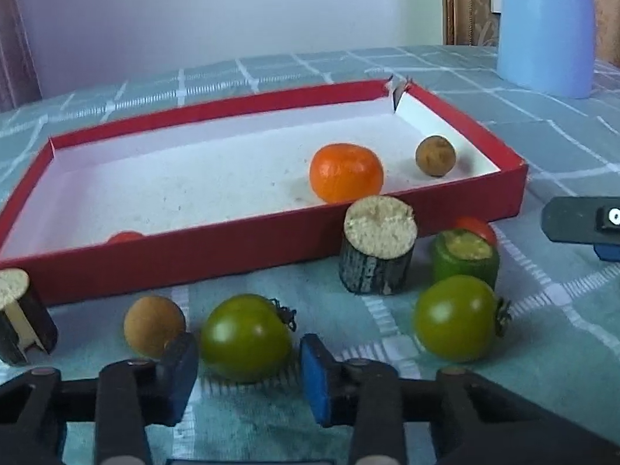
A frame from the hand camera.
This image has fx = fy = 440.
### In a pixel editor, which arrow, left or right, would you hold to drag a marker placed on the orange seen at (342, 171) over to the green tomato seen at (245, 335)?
left

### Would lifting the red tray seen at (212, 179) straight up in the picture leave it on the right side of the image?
no

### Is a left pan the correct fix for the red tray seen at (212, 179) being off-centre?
yes

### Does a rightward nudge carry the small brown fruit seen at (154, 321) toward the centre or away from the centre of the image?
toward the centre

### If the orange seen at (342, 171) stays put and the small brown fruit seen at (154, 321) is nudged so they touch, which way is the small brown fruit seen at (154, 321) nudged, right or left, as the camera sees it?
right

